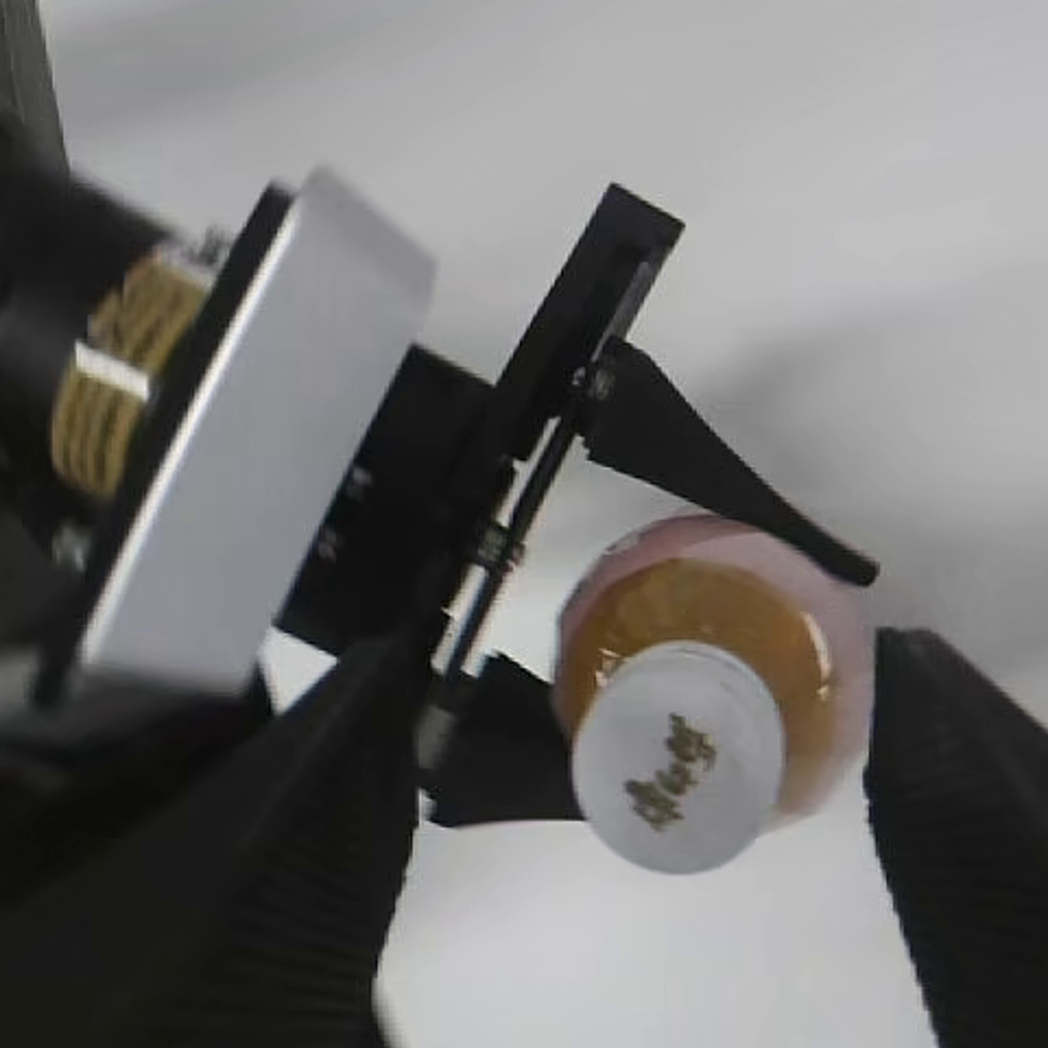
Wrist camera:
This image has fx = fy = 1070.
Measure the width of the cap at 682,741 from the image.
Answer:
29 millimeters
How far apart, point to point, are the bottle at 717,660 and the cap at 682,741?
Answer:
15 millimeters
